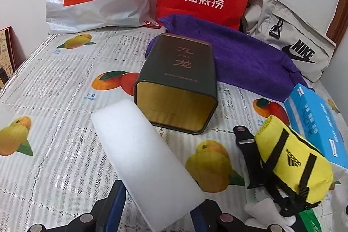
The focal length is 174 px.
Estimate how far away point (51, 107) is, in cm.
20.1
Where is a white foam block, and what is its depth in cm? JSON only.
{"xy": [141, 162], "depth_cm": 8.6}
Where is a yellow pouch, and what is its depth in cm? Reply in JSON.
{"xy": [294, 162], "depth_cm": 13.6}
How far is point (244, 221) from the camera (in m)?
0.15
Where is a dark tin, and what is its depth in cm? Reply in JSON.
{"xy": [178, 89], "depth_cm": 14.9}
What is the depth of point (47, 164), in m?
0.16
